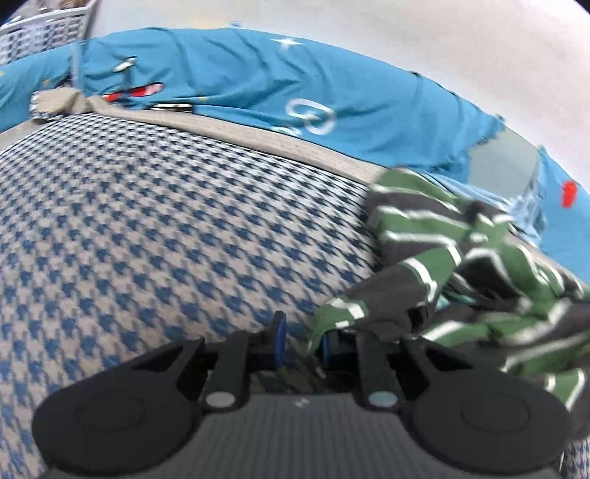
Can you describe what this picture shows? A black gripper is at a crumpled striped cloth on a blue and beige houndstooth-patterned surface, with bright blue printed fabric along the far edge and a pale wall behind.
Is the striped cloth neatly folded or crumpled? The striped cloth is crumpled.
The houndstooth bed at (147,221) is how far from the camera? About 22.7cm
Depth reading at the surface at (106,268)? About 18.2cm
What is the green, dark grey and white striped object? A piece of striped fabric or clothing
